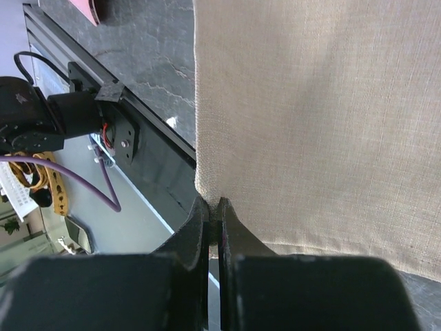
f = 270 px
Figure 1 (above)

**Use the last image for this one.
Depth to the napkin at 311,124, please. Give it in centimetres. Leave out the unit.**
18.4

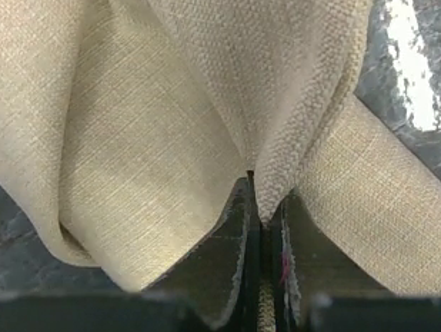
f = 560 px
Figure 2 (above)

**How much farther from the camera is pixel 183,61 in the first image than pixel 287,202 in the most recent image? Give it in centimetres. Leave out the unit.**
13.2

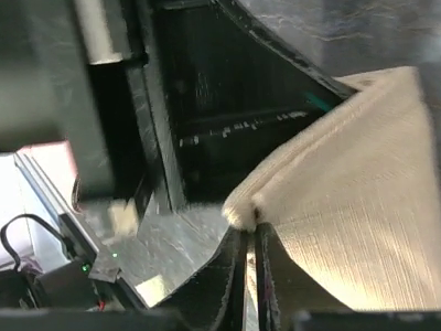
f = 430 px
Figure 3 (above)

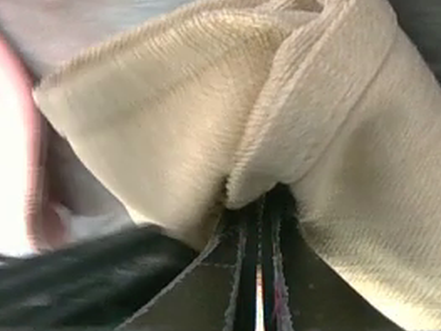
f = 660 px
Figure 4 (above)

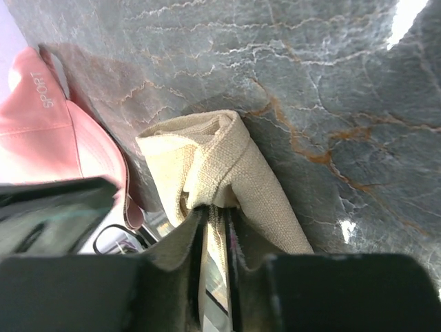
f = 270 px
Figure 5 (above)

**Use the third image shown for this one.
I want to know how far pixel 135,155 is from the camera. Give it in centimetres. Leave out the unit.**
12.9

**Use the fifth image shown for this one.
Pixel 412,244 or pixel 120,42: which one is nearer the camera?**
pixel 412,244

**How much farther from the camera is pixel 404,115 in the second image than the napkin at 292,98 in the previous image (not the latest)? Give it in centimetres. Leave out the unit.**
5.5

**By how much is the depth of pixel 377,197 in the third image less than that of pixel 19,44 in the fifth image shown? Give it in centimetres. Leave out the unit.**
28.8

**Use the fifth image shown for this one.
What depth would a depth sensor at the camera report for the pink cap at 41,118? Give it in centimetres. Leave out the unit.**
30.9

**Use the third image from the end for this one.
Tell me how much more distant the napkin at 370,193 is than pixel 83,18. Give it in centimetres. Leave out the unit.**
3.6

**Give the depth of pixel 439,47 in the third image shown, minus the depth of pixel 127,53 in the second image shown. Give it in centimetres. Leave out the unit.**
-2.8

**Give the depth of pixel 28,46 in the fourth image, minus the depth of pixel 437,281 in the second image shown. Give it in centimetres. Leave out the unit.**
12.6

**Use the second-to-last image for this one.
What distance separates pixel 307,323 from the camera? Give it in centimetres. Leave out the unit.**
8.0

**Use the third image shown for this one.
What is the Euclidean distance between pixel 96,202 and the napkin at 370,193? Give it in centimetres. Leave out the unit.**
8.8

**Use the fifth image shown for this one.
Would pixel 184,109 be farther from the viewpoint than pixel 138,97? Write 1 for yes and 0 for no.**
0

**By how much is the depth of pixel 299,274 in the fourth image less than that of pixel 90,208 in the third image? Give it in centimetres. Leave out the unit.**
2.2

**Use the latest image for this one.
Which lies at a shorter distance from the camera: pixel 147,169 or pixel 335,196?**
pixel 335,196

